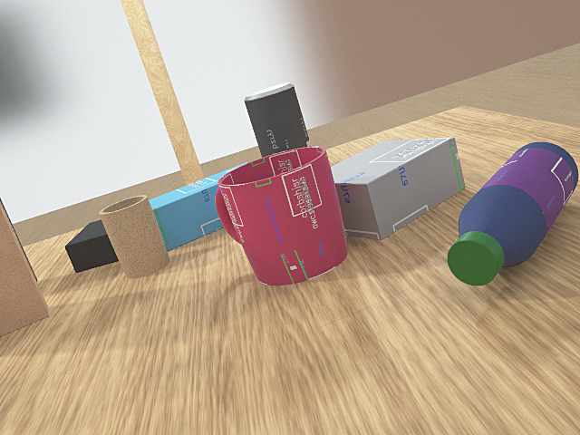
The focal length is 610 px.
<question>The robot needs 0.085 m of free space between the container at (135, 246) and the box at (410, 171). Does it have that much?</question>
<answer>Yes.</answer>
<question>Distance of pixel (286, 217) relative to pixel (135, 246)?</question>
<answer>0.205 m.</answer>
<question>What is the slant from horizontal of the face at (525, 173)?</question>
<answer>23°.</answer>
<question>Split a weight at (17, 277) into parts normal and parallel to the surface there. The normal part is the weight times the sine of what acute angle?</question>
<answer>0°.</answer>
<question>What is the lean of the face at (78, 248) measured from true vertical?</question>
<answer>1°.</answer>
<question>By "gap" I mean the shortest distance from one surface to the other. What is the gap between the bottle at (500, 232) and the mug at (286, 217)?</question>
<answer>0.104 m.</answer>
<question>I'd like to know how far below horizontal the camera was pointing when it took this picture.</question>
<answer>16°.</answer>
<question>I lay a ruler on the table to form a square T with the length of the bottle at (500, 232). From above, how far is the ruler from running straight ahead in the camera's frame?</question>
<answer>53°.</answer>
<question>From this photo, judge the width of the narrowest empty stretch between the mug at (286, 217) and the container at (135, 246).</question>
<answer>0.089 m.</answer>
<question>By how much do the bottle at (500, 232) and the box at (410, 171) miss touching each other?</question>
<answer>0.073 m.</answer>
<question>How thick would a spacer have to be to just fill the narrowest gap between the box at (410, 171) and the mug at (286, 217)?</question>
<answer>0.010 m.</answer>
